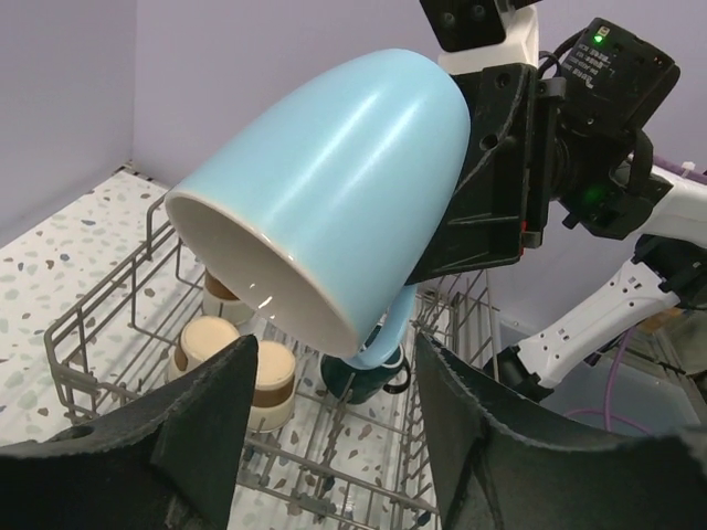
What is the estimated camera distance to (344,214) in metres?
0.12

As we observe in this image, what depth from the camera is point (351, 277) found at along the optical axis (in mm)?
122

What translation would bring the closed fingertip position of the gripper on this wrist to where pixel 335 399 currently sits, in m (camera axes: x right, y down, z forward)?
(-0.028, 0.164, 0.474)

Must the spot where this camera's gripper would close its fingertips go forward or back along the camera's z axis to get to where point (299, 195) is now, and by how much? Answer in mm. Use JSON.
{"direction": "back", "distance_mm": 31}

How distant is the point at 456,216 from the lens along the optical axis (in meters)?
0.21

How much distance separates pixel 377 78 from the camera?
0.15 metres

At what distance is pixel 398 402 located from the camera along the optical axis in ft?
2.16

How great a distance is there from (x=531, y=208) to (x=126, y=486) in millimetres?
227

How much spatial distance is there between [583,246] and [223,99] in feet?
2.36

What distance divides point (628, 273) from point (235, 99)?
0.68 m

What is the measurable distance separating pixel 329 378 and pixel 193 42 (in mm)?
611

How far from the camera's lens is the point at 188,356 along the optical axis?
17.92 inches

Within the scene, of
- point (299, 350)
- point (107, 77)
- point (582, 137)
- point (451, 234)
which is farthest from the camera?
point (107, 77)

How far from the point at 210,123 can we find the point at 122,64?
0.17m

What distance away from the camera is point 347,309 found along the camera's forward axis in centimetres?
12.1

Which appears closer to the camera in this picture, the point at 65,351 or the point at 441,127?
the point at 441,127

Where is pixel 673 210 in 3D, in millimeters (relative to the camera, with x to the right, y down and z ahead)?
(275, -51, 374)

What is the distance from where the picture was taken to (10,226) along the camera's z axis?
0.63 metres

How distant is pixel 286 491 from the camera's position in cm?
50.5

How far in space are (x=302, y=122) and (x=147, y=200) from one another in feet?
2.52

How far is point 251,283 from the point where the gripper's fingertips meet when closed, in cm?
5.1

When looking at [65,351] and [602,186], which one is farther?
[65,351]

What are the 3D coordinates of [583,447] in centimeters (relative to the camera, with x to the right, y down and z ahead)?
(2.4, 1.9, 4.5)

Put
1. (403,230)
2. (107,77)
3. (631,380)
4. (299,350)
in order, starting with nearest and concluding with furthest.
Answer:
(403,230)
(299,350)
(107,77)
(631,380)

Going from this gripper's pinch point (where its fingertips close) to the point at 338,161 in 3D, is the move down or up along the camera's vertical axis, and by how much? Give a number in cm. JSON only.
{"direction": "up", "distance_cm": 5.6}

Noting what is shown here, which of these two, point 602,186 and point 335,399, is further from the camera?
point 335,399

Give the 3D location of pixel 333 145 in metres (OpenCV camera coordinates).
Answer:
(-0.008, -0.037, 0.128)
